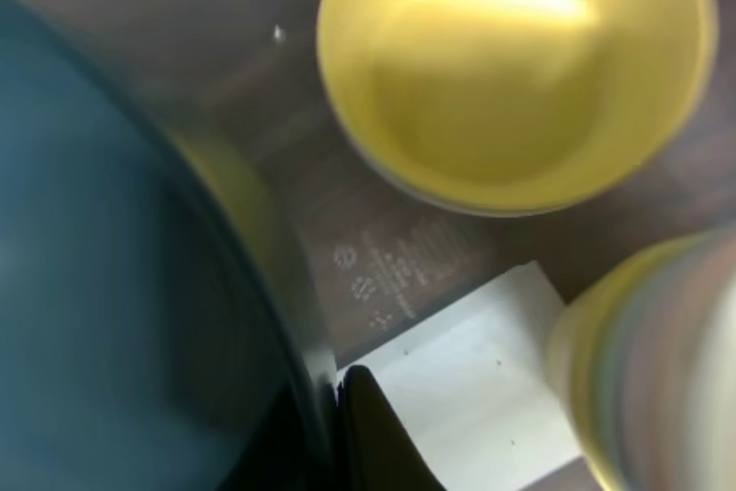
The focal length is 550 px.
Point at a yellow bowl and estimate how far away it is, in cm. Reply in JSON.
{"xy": [515, 12], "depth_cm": 21.4}
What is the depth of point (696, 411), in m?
0.07
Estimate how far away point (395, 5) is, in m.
0.21
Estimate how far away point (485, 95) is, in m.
0.22
